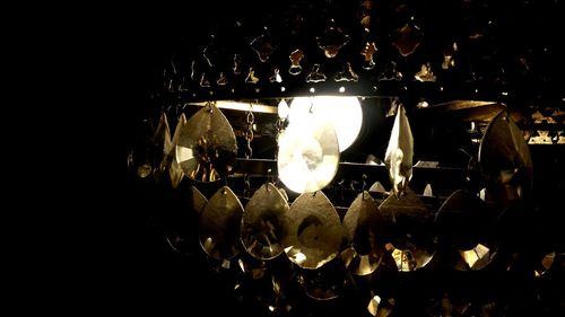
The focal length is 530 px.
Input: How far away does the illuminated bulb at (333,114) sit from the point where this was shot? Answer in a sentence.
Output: The distance from the camera to the illuminated bulb at (333,114) comes out to 43.6cm.
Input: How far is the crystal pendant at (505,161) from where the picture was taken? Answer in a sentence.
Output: From where the picture was taken, the crystal pendant at (505,161) is about 32.2cm away.
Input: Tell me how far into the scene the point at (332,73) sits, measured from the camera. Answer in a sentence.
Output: The z-distance from the camera to the point at (332,73) is 36.5cm.
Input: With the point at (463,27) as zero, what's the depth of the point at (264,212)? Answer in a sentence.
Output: The depth offset of the point at (264,212) relative to the point at (463,27) is 5.2cm.
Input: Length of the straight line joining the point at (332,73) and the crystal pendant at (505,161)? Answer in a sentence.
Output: The real-world distance between the point at (332,73) and the crystal pendant at (505,161) is approximately 12.5cm.
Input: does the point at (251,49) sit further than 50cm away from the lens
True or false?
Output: false
